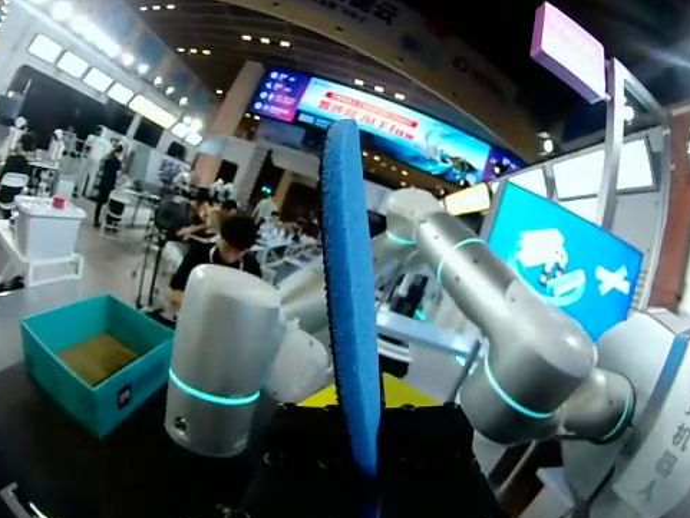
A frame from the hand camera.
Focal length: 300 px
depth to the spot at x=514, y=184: 4.4 feet
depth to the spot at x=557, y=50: 4.2 feet
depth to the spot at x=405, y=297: 10.8 feet
